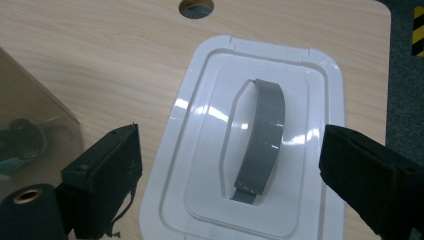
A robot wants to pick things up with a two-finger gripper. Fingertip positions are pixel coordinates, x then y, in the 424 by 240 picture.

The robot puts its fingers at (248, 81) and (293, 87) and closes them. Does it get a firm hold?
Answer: No

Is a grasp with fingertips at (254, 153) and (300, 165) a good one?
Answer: No

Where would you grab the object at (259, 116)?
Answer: [[238, 128], [288, 139]]

